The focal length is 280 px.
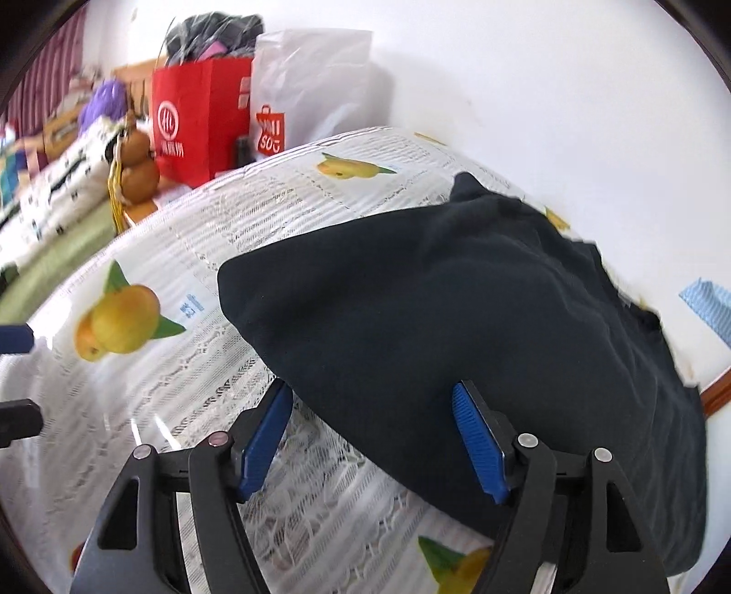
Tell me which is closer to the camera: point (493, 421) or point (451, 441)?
point (493, 421)

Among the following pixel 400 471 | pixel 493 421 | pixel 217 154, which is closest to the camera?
pixel 493 421

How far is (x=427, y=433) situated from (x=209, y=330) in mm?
116

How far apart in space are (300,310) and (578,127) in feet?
1.526

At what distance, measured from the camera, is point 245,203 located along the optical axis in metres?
0.195

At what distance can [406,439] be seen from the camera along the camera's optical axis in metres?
0.099

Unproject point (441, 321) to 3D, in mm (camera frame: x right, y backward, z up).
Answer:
(32, -125, -6)

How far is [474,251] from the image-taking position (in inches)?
6.13

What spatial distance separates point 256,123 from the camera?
0.404 metres

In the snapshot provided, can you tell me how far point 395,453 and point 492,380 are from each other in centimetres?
5.1

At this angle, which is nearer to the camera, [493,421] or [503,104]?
[493,421]

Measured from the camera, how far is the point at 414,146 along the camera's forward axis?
349mm

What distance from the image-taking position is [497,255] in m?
0.157

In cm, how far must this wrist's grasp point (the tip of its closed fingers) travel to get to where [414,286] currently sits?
5.1

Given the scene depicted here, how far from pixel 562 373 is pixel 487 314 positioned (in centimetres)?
5.2

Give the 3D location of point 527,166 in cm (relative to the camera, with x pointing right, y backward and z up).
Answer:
(25.2, -35.8, 22.8)

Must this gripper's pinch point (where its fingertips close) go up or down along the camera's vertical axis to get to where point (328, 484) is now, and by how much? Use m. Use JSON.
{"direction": "down", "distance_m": 0.034}

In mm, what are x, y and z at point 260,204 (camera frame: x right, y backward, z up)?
(-85, -197, 80)

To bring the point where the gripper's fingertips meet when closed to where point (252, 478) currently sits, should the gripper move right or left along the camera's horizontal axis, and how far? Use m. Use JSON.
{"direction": "left", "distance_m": 0.033}

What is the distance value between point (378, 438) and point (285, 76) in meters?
0.476

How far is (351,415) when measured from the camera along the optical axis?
0.330ft

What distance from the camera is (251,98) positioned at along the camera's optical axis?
1.214 feet

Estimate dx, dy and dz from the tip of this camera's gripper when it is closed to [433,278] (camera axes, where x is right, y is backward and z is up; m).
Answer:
(0.031, -0.010, 0.052)

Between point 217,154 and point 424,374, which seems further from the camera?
point 217,154

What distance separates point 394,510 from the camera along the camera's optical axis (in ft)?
0.310

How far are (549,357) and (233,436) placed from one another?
0.141 m

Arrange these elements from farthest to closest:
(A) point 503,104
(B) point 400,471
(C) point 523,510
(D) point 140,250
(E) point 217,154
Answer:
(E) point 217,154, (A) point 503,104, (D) point 140,250, (B) point 400,471, (C) point 523,510
